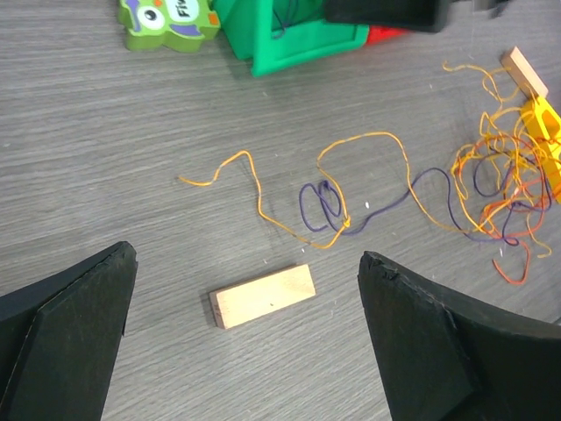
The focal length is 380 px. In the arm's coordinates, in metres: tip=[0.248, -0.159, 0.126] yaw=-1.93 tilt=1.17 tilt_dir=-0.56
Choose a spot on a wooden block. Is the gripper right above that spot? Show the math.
Wooden block: at (258, 297)
Spot straight below the gripper: (175, 278)
Error right in the image ≈ 0.054 m
Error up in the image ≈ -0.012 m
Image right, in the arm's axes = (cos(yaw), sin(yaw)) = (cos(-1.93), sin(-1.93)) = (-0.352, -0.936)
Image up, in the arm's axes = (-sin(yaw), cos(yaw)) = (0.936, -0.352)
Move = error right × image right + error up × image up = 0.054 × (-0.352, -0.936) + (-0.012) × (0.936, -0.352) = (-0.030, -0.046) m
Goal = tip + move = (0.248, -0.159) + (-0.030, -0.046) = (0.218, -0.205) m
Length of the move = √((-0.030)² + (-0.046)²) = 0.055 m
Lined up (within 0.02 m)? 0.055 ≥ 0.02, so no
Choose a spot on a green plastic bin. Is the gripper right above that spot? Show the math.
Green plastic bin: at (312, 39)
Spot straight below the gripper: (175, 278)
Error right in the image ≈ 0.087 m
Error up in the image ≈ 0.182 m
Image right, in the arm's axes = (cos(yaw), sin(yaw)) = (cos(-1.93), sin(-1.93)) = (-0.352, -0.936)
Image up, in the arm's axes = (-sin(yaw), cos(yaw)) = (0.936, -0.352)
Move = error right × image right + error up × image up = 0.087 × (-0.352, -0.936) + 0.182 × (0.936, -0.352) = (0.140, -0.145) m
Goal = tip + move = (0.248, -0.159) + (0.140, -0.145) = (0.388, -0.304) m
Length of the move = √(0.140² + (-0.145)²) = 0.202 m
Lined up (within 0.02 m)? 0.202 ≥ 0.02, so no
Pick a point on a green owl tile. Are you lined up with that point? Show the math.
Green owl tile: at (175, 24)
Spot straight below the gripper: (175, 278)
Error right in the image ≈ -0.016 m
Error up in the image ≈ 0.176 m
Image right, in the arm's axes = (cos(yaw), sin(yaw)) = (cos(-1.93), sin(-1.93)) = (-0.352, -0.936)
Image up, in the arm's axes = (-sin(yaw), cos(yaw)) = (0.936, -0.352)
Move = error right × image right + error up × image up = -0.016 × (-0.352, -0.936) + 0.176 × (0.936, -0.352) = (0.170, -0.047) m
Goal = tip + move = (0.248, -0.159) + (0.170, -0.047) = (0.418, -0.206) m
Length of the move = √(0.170² + (-0.047)²) = 0.176 m
Lined up (within 0.02 m)? 0.176 ≥ 0.02, so no
